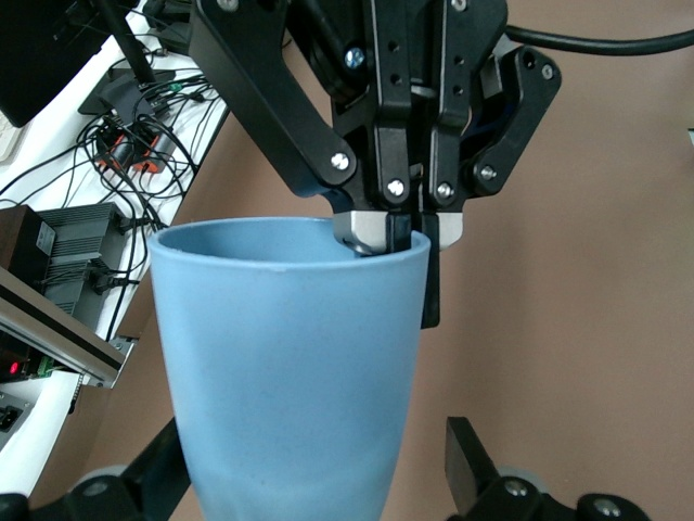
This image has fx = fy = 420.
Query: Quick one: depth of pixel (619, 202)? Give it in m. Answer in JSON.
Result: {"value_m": 0.714}
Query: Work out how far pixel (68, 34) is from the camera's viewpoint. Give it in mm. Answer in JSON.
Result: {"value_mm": 840}
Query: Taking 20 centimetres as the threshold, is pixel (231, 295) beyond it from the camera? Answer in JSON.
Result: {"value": false}
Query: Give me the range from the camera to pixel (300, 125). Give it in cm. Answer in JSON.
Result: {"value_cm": 11.7}
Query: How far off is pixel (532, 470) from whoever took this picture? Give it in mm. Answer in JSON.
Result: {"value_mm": 497}
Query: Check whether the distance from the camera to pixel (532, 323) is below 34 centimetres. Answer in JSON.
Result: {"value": false}
